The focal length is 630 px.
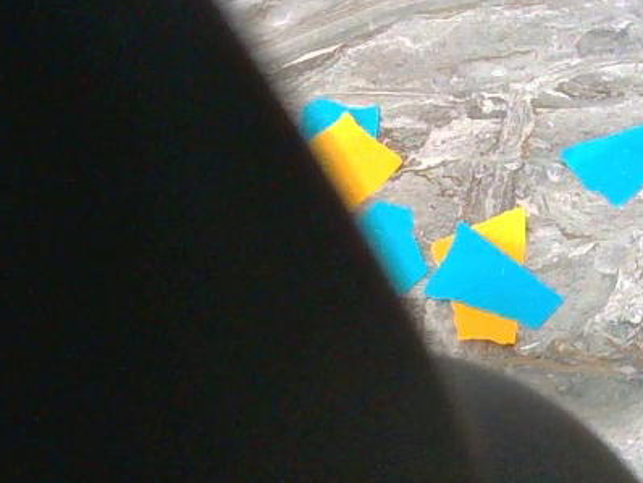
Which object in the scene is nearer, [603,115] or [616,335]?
[616,335]

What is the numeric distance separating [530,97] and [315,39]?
0.622ft

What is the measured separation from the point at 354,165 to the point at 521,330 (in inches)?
6.28

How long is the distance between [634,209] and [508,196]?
0.224ft

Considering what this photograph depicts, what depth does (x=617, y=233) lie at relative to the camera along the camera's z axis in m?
0.31

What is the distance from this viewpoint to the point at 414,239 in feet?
1.20

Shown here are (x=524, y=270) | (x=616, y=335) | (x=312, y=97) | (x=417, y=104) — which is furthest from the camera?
(x=312, y=97)

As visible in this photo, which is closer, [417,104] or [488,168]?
[488,168]

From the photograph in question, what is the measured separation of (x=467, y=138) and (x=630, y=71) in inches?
4.02

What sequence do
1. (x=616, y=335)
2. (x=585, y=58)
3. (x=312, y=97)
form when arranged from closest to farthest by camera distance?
(x=616, y=335)
(x=585, y=58)
(x=312, y=97)

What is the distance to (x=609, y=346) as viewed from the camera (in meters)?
0.29

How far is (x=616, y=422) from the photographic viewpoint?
272 millimetres

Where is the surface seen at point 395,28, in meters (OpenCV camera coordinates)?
(0.055, -0.157, 0.462)

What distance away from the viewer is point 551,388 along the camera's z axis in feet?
0.96

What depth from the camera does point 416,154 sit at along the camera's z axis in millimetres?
397

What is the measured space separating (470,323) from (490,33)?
0.21 metres

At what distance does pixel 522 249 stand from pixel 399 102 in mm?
145

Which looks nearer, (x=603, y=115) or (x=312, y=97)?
(x=603, y=115)

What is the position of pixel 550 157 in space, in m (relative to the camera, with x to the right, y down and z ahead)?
(0.131, -0.048, 0.352)

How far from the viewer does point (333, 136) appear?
0.43 meters

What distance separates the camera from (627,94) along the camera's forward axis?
1.145 feet

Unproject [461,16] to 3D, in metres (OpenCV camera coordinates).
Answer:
(0.099, -0.159, 0.438)

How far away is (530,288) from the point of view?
319 mm
